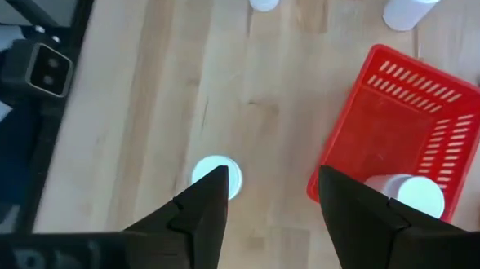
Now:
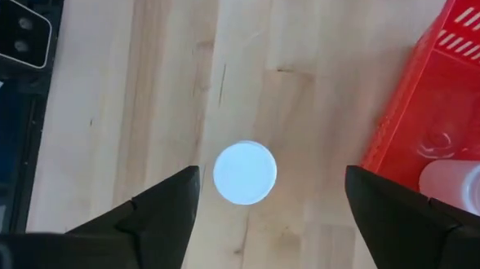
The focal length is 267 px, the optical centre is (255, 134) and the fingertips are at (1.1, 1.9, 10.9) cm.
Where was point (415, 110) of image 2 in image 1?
[350, 134]
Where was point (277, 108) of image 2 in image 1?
[248, 133]
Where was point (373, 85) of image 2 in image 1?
[324, 114]
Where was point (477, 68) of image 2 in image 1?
[403, 104]
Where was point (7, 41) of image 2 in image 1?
[39, 76]
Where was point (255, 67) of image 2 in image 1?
[232, 100]
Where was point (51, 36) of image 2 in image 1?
[70, 71]
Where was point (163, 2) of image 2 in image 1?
[161, 48]
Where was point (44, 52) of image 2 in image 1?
[63, 84]
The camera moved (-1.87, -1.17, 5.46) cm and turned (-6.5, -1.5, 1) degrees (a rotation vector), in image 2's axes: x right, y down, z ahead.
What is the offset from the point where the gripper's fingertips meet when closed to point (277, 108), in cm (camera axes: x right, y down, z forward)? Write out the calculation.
In image 1: (248, 133)
Lens distortion: small
With the camera's turn undone = (248, 133) rotated by (6.5, 1.5, -1) degrees = (255, 103)
Parallax in x = 255 − 277 = -22 px
Pixels from centre = 255 − 255 = 0 px
Depth = (focal length × move right − pixels from centre × move ahead) / parallax = (267 × (-1.87) − 0 × 5.46) / (-22) = (-499.29 − 0) / (-22) = -499.29 / (-22) = 22.7 cm
Right of the camera = (x − centre x) × depth / focal length = (277 − 255) × 22.7 / 267 = 1.9 cm
Down from the camera = (y − centre y) × depth / focal length = (108 − 134) × 22.7 / 267 = -2.2 cm
From the fingertips = (right, down, depth) − fingertips = (1.9, -2.2, 22.7) − (1.1, 1.9, 10.9) = (0.8, -4.1, 11.8) cm
Between the fingers? no
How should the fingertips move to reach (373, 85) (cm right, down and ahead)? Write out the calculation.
In image 1: (324, 114)
Lens distortion: small
With the camera's turn undone = (324, 114) rotated by (6.5, 1.5, -1) degrees = (332, 82)
Parallax in x = 332 − 373 = -41 px
Pixels from centre = 332 − 255 = 77 px
Depth = (focal length × move right − pixels from centre × move ahead) / parallax = (267 × (-1.87) − 77 × 5.46) / (-41) = (-499.29 − 420.42) / (-41) = -919.71 / (-41) = 22.4 cm
Right of the camera = (x − centre x) × depth / focal length = (373 − 255) × 22.4 / 267 = 9.9 cm
Down from the camera = (y − centre y) × depth / focal length = (85 − 134) × 22.4 / 267 = -4.1 cm
From the fingertips = (right, down, depth) − fingertips = (9.9, -4.1, 22.4) − (1.1, 1.9, 10.9) = (8.8, -6.0, 11.5) cm
Between the fingers? no
